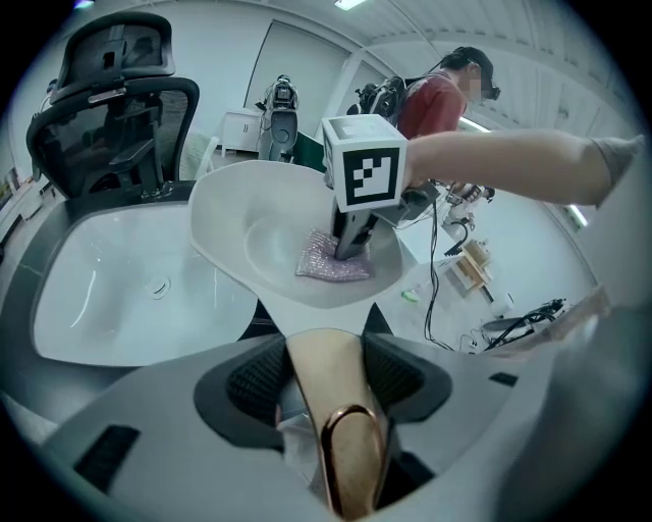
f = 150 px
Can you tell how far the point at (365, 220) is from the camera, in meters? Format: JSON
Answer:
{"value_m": 0.176}
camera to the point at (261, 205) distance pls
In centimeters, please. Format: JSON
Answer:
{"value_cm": 26.9}
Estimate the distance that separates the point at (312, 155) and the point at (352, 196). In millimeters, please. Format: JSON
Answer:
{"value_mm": 3098}
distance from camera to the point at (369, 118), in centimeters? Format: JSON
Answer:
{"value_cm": 11.2}
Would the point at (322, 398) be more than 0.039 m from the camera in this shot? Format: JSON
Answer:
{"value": true}
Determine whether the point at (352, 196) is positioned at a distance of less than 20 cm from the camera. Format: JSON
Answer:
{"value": true}
